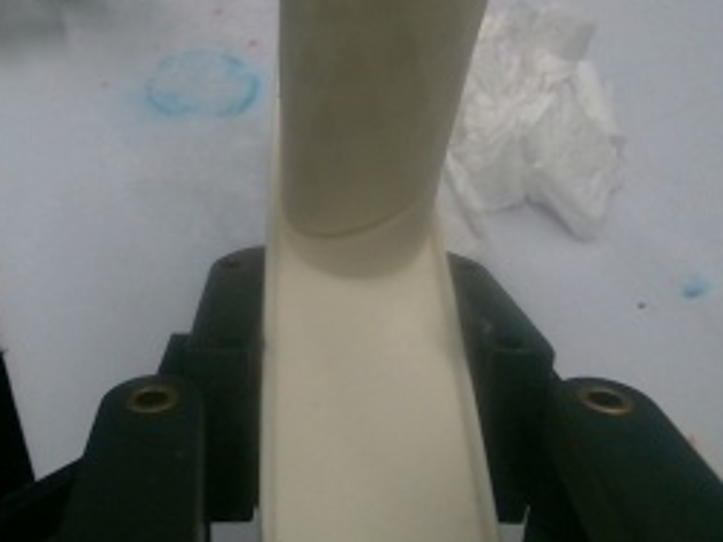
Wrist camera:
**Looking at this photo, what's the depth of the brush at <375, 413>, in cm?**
8.3 centimeters.

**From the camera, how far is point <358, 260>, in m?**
0.099 meters.

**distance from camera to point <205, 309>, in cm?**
9.0 centimeters.

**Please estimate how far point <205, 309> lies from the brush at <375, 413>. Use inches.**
1.1 inches.

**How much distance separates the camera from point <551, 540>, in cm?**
7.5 centimeters.

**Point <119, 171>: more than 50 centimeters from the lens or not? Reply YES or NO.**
NO.

